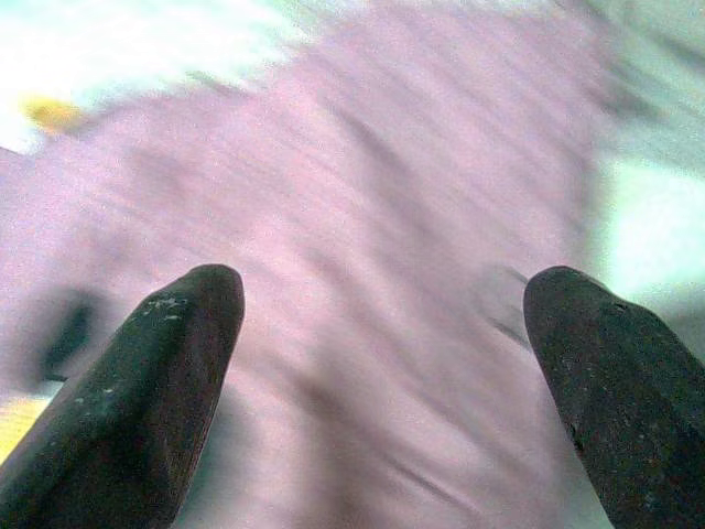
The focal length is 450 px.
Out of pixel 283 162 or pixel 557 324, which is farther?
pixel 283 162

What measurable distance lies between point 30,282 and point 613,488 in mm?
235

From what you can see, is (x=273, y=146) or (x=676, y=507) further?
(x=273, y=146)

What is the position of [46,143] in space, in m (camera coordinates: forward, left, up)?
(0.271, 0.187, 0.073)

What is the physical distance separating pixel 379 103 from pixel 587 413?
19.0cm

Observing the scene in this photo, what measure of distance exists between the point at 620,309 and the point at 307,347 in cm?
11.1

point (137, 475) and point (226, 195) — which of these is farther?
point (226, 195)

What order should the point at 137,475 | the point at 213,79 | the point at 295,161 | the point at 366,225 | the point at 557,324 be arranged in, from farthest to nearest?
1. the point at 213,79
2. the point at 295,161
3. the point at 366,225
4. the point at 557,324
5. the point at 137,475

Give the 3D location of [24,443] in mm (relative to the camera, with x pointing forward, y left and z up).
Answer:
(55, 40, -22)

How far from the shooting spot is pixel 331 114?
0.236 m

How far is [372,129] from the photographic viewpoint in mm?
221

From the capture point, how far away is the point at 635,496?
67 mm

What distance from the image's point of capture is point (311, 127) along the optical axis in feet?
0.771

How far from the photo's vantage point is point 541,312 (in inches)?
3.80

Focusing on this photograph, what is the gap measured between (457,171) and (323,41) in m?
0.133

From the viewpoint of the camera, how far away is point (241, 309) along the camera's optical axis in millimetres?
109

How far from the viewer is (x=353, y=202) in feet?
0.645

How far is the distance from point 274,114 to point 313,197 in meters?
0.076

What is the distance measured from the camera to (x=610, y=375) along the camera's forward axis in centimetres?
7.0

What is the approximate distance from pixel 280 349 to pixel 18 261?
0.476ft

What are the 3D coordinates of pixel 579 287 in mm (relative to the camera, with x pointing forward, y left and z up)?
(88, -44, -5)

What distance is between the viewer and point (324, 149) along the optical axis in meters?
0.221

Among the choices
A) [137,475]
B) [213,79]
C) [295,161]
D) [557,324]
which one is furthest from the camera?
[213,79]
